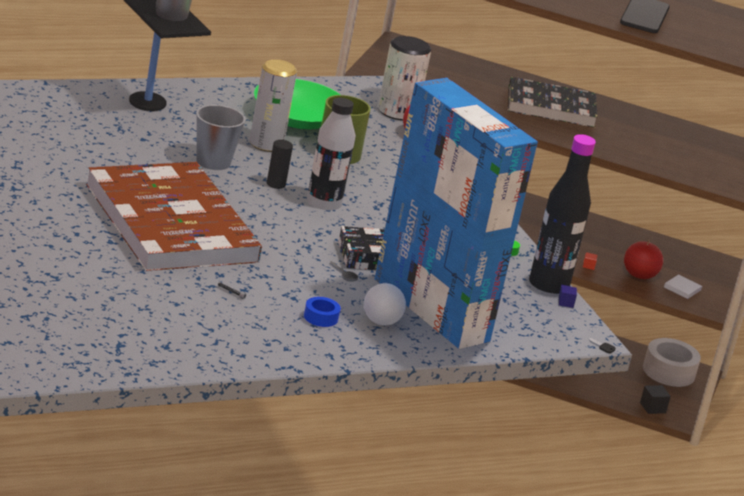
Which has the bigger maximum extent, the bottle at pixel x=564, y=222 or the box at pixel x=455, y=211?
The box

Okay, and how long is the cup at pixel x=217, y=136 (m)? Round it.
Around 0.1 m

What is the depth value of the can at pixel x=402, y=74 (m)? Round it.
Around 3.7 m

